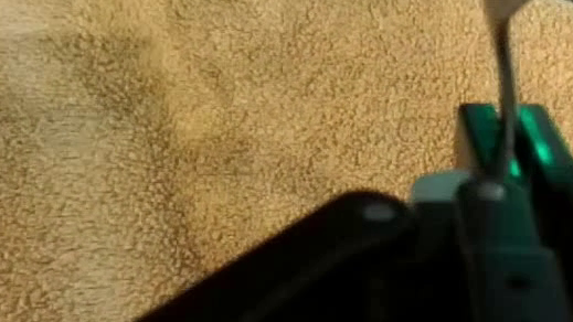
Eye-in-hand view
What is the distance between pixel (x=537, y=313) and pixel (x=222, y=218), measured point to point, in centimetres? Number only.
20.6
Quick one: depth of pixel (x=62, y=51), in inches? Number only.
11.5
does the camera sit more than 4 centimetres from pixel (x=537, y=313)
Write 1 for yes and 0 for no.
1
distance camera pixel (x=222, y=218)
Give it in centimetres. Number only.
29.2
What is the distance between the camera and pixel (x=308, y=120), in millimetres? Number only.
316
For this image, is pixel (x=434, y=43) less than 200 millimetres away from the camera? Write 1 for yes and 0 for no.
0
